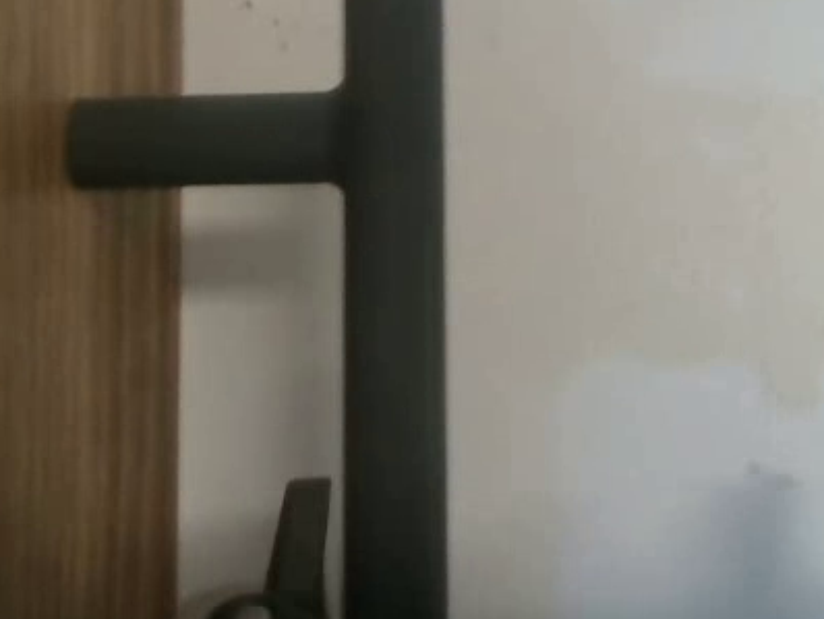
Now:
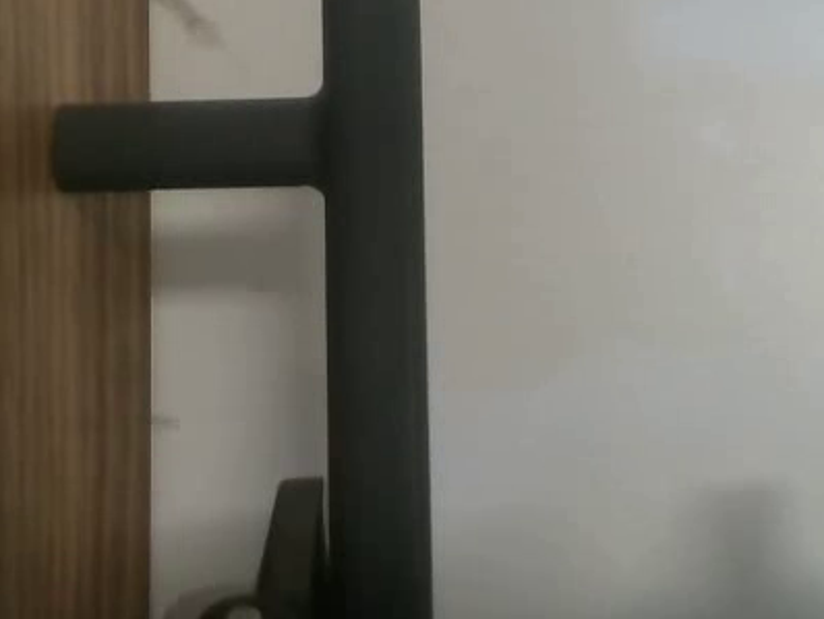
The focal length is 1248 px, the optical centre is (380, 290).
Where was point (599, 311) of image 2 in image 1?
out of view
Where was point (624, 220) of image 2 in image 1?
out of view
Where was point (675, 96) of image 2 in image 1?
out of view
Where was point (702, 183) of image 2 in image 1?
out of view
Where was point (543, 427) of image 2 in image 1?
out of view
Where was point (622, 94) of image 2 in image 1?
out of view
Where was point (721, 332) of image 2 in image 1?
out of view
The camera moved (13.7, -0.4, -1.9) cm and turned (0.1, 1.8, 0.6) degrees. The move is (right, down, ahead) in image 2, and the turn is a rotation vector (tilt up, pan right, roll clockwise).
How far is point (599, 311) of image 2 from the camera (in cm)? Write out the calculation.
Match in image 1: out of view, so can't triangulate
Depth by eye: about 24.8 cm
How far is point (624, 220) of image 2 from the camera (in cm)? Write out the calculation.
Match in image 1: out of view, so can't triangulate
Depth by eye: about 24.9 cm
